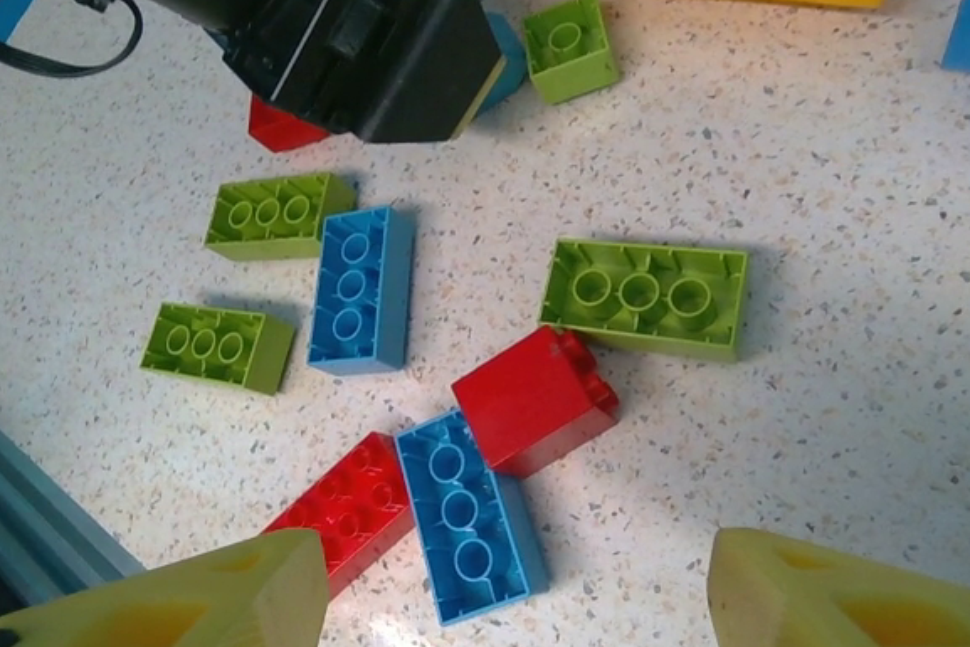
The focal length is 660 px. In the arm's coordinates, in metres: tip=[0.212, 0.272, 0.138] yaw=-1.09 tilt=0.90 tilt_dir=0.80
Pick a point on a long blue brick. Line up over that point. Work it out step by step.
Long blue brick: at (473, 521)
Where the gripper would land: (669, 568)
Gap right in the picture ≈ -0.056 m
Gap up in the picture ≈ 0.014 m
Picture right, in the arm's axes = (cos(yaw), sin(yaw)) = (cos(-1.09), sin(-1.09)) = (0.462, -0.887)
Picture up, in the arm's axes = (-sin(yaw), cos(yaw)) = (0.887, 0.462)
Move = gap right × picture right + gap up × picture up = -0.056 × (0.462, -0.887) + 0.014 × (0.887, 0.462) = (-0.013, 0.056) m
Goal = tip + move = (0.212, 0.272) + (-0.013, 0.056) = (0.199, 0.328) m
Distance to move = √((-0.013)² + 0.056²) = 0.057 m
Lined up already (within 0.02 m)? 0.057 ≥ 0.02, so no
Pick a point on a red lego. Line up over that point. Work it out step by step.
Red lego: at (535, 402)
Where the gripper would land: (669, 568)
Gap right in the picture ≈ -0.031 m
Gap up in the picture ≈ 0.049 m
Picture right, in the arm's axes = (cos(yaw), sin(yaw)) = (cos(-1.09), sin(-1.09)) = (0.462, -0.887)
Picture up, in the arm's axes = (-sin(yaw), cos(yaw)) = (0.887, 0.462)
Move = gap right × picture right + gap up × picture up = -0.031 × (0.462, -0.887) + 0.049 × (0.887, 0.462) = (0.029, 0.050) m
Goal = tip + move = (0.212, 0.272) + (0.029, 0.050) = (0.241, 0.322) m
Distance to move = √(0.029² + 0.050²) = 0.058 m
Lined up already (within 0.02 m)? 0.058 ≥ 0.02, so no
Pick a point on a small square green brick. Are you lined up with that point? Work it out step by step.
Small square green brick: at (569, 54)
Where the gripper would land: (669, 568)
Gap right in the picture ≈ -0.016 m
Gap up in the picture ≈ 0.184 m
Picture right, in the arm's axes = (cos(yaw), sin(yaw)) = (cos(-1.09), sin(-1.09)) = (0.462, -0.887)
Picture up, in the arm's axes = (-sin(yaw), cos(yaw)) = (0.887, 0.462)
Move = gap right × picture right + gap up × picture up = -0.016 × (0.462, -0.887) + 0.184 × (0.887, 0.462) = (0.156, 0.099) m
Goal = tip + move = (0.212, 0.272) + (0.156, 0.099) = (0.368, 0.371) m
Distance to move = √(0.156² + 0.099²) = 0.185 m
Lined up (within 0.02 m)? 0.185 ≥ 0.02, so no
